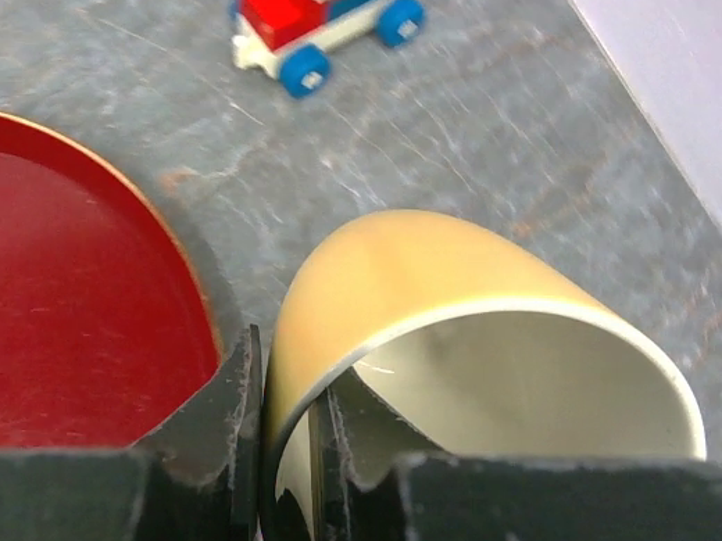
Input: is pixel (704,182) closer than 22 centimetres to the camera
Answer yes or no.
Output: no
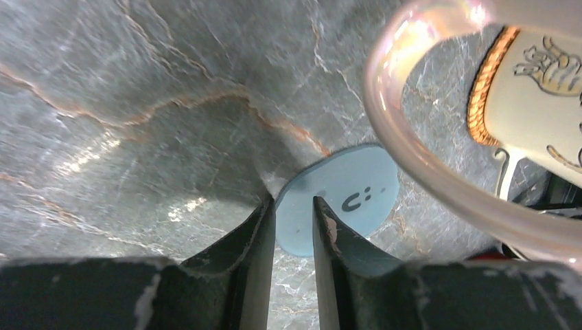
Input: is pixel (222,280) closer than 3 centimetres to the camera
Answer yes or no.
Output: no
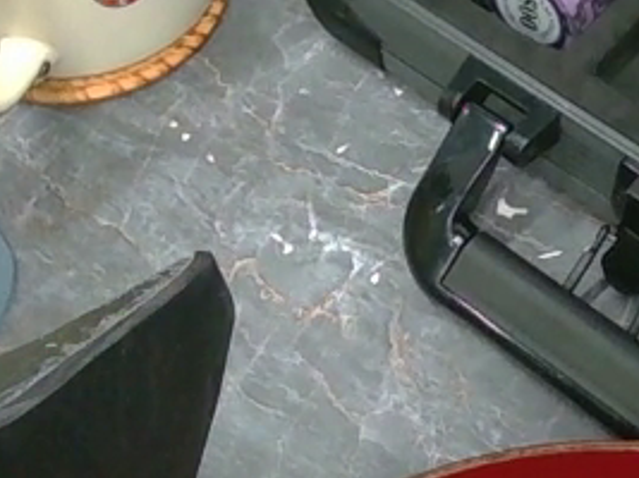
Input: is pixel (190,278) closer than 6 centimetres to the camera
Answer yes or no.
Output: no
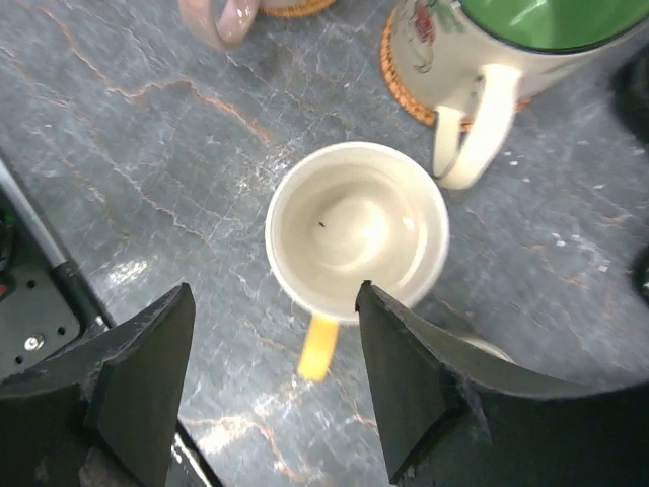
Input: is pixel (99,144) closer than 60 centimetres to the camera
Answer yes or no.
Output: yes
